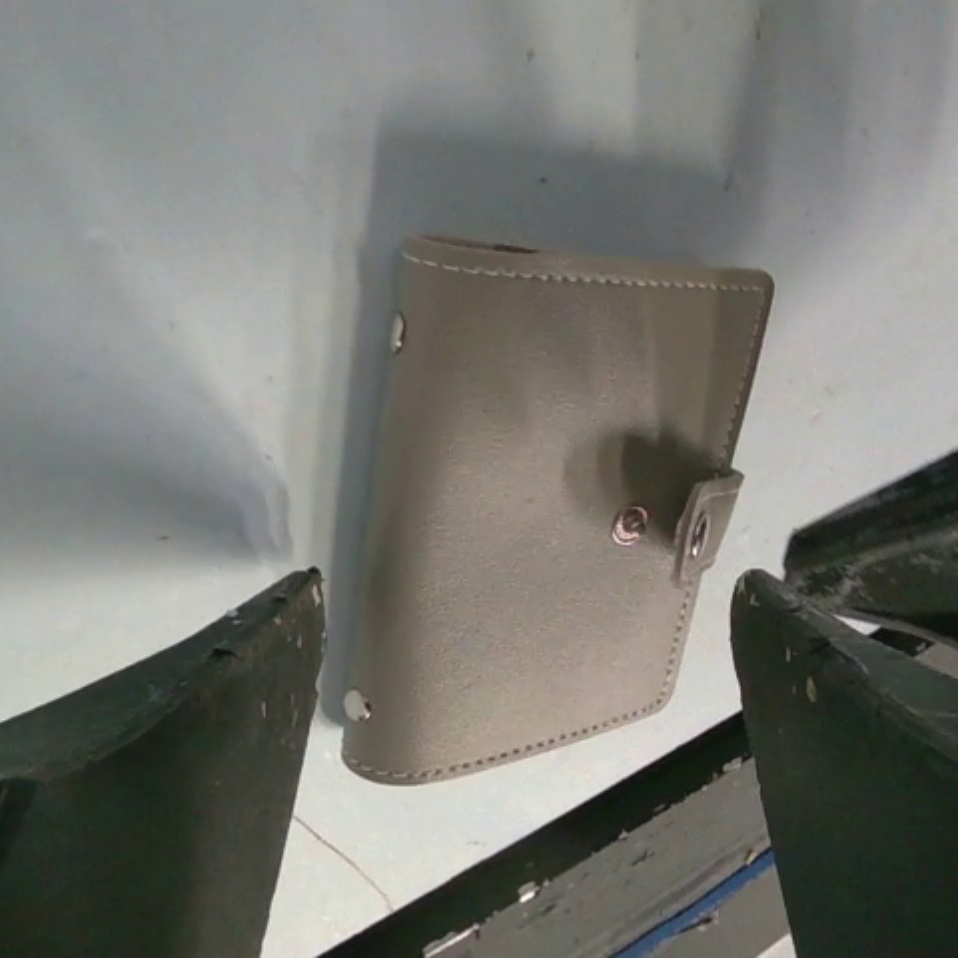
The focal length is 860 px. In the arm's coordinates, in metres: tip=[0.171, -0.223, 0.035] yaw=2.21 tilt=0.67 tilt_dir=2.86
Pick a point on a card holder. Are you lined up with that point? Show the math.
Card holder: pixel (555, 483)
Going straight down, the gripper lands at: (490, 557)
Gap right in the image ≈ 0.014 m
Gap up in the image ≈ 0.012 m
Image right, in the arm's axes = (cos(yaw), sin(yaw)) = (cos(2.21), sin(2.21)) = (-0.597, 0.803)
Image up, in the arm's axes = (-sin(yaw), cos(yaw)) = (-0.803, -0.597)
Move = gap right * image right + gap up * image up = 0.014 * (-0.597, 0.803) + 0.012 * (-0.803, -0.597) = (-0.018, 0.004) m
Target = tip + move = (0.171, -0.223) + (-0.018, 0.004) = (0.153, -0.219) m
Distance to move = sqrt((-0.018)^2 + 0.004^2) = 0.018 m
Lined up (within 0.02 m)? 0.018 < 0.02, so yes
